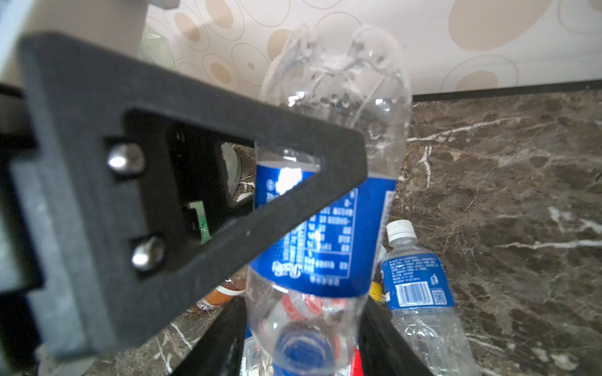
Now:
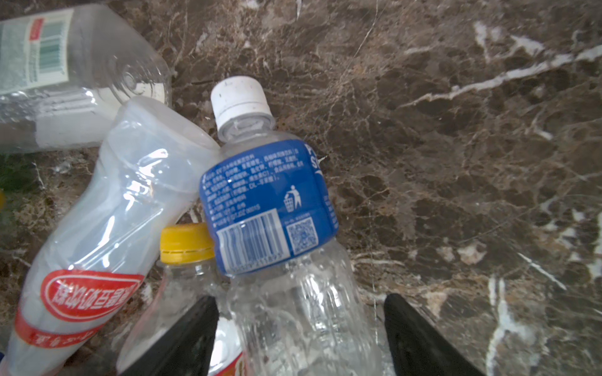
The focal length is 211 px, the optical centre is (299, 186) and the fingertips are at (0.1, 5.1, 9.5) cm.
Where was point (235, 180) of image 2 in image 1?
[408, 265]
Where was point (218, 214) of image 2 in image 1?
[398, 277]
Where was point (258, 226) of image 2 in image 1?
[418, 287]
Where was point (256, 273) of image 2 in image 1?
[418, 308]
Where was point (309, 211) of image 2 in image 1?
[442, 287]
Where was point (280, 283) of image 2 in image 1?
[427, 317]
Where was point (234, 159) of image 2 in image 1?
[408, 256]
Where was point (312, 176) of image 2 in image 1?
[442, 272]
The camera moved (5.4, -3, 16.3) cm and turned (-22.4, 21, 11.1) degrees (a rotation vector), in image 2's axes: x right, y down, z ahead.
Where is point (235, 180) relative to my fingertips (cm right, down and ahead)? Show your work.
Same point in image 1: (408, 265)
Lens distortion: small
With the camera's turn undone = (408, 265) rotated by (22.4, -21, -11.1) degrees = (323, 163)
Shift in x = 323 − 235 = 88 px
Pixels from centre = 323 − 299 = 24 px
Depth = (focal length × move right − pixels from centre × move ahead) / shift = (211 × 5.4 − 24 × 16.3) / 88 = (1139.4 − 391.2) / 88 = 748.2 / 88 = 8.5 cm
Right of the camera = (x − centre x) × depth / focal length = (235 − 299) × 8.5 / 211 = -2.6 cm
Down from the camera = (y − centre y) × depth / focal length = (180 − 186) × 8.5 / 211 = -0.2 cm
From the fingertips = (right, down, depth) − fingertips = (-2.6, -0.2, 8.5) − (0.1, 5.1, 9.5) = (-2.7, -5.3, -1.0) cm
Is that point where the fingertips would close? no
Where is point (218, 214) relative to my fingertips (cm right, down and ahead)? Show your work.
Same point in image 1: (398, 277)
Lens distortion: small
With the camera's turn undone = (398, 277) rotated by (22.4, -21, -11.1) degrees = (316, 175)
Shift in x = 316 − 218 = 98 px
Pixels from centre = 316 − 299 = 17 px
Depth = (focal length × move right − pixels from centre × move ahead) / shift = (211 × 5.4 − 17 × 16.3) / 98 = (1139.4 − 277.1) / 98 = 862.3 / 98 = 8.8 cm
Right of the camera = (x − centre x) × depth / focal length = (218 − 299) × 8.8 / 211 = -3.4 cm
Down from the camera = (y − centre y) × depth / focal length = (214 − 186) × 8.8 / 211 = 1.2 cm
From the fingertips = (right, down, depth) − fingertips = (-3.4, 1.2, 8.8) − (0.1, 5.1, 9.5) = (-3.5, -3.9, -0.7) cm
Is that point where the fingertips would close? no
